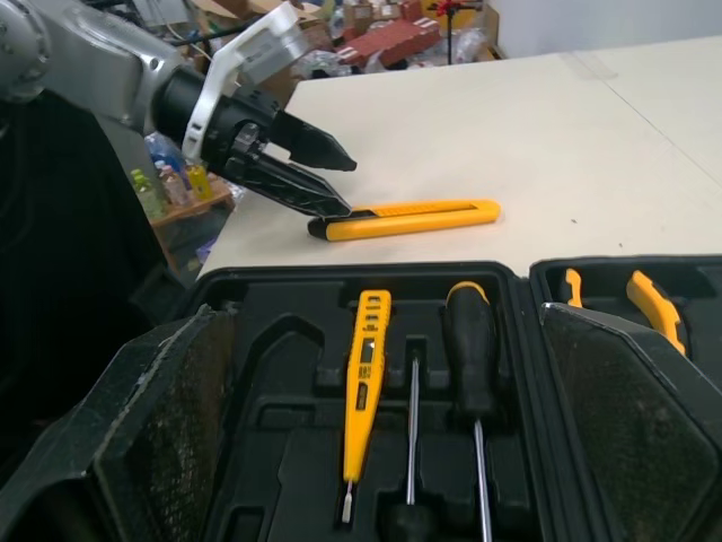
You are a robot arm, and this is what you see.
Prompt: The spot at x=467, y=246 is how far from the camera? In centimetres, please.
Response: Around 28.9 cm

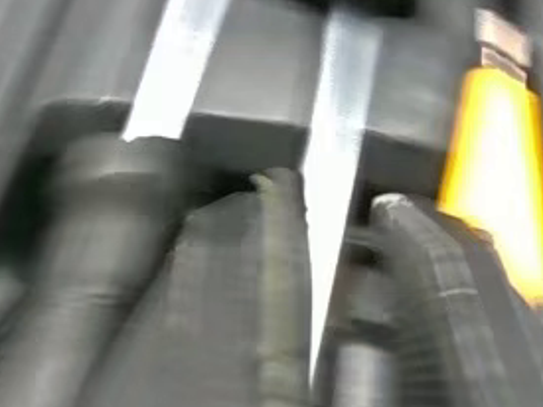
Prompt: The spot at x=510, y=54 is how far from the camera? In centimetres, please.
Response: Around 11.3 cm

